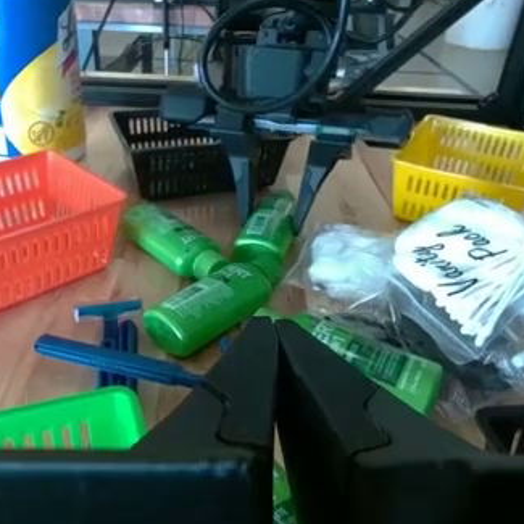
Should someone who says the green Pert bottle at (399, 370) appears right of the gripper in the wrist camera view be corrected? No
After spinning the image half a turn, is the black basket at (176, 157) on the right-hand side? Yes
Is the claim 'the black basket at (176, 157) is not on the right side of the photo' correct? Yes
